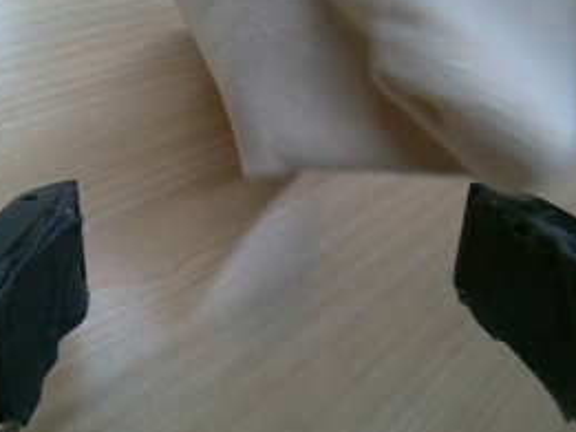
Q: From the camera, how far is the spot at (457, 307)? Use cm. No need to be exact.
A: Maybe 16 cm.
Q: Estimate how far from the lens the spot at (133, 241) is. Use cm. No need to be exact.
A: Roughly 13 cm.
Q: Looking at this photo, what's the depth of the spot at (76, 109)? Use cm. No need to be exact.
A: Depth: 15 cm.
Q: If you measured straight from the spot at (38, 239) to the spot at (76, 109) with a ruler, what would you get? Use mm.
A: Estimated: 90 mm.
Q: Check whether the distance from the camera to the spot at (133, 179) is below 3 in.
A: Nope
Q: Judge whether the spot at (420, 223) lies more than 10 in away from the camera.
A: Nope
